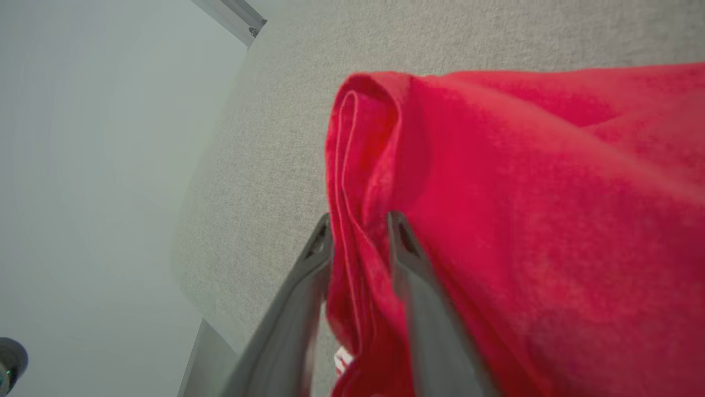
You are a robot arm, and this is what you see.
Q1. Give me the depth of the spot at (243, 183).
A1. Roughly 11.4 inches.

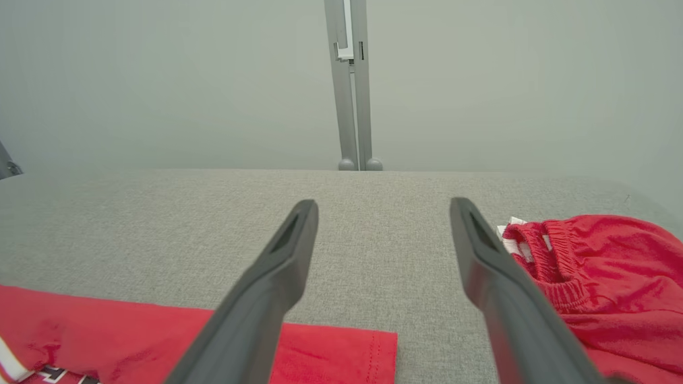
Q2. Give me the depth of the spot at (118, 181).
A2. Roughly 20.9 inches.

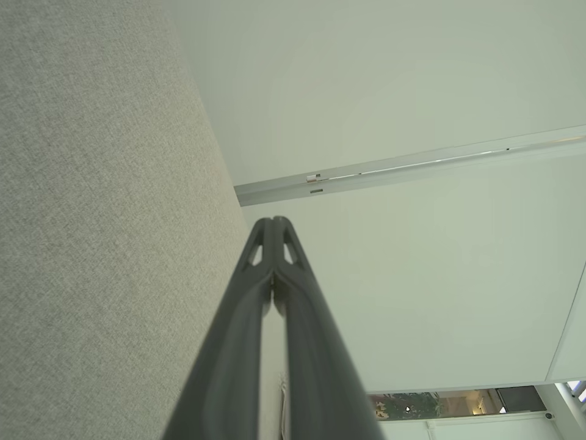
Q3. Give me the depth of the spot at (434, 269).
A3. Roughly 37.9 inches.

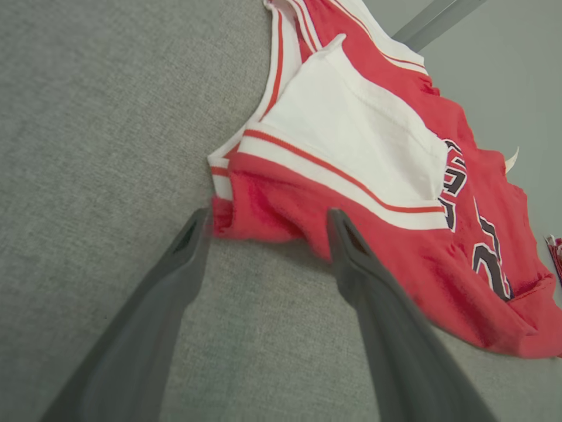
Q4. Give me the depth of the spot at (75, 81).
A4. Roughly 3.9 inches.

